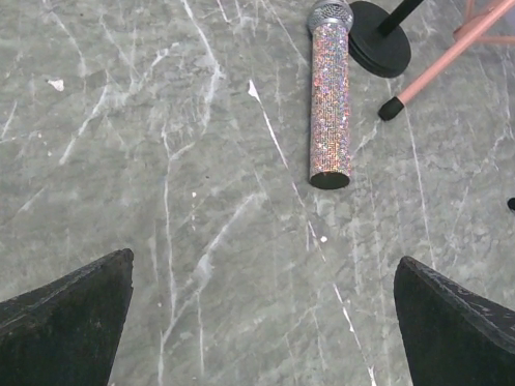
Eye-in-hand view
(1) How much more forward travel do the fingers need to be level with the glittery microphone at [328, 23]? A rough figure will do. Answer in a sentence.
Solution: The glittery microphone at [328, 23] lies ahead of the gripper tips, along the gripper axis, by 0.38 metres.
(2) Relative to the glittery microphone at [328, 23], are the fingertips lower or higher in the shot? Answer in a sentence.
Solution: The fingertips are lower in the shot.
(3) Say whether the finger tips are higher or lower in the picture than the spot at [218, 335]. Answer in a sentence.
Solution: In the picture, the finger tips appear higher than the spot at [218, 335].
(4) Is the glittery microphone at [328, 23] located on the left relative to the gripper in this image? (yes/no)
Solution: No
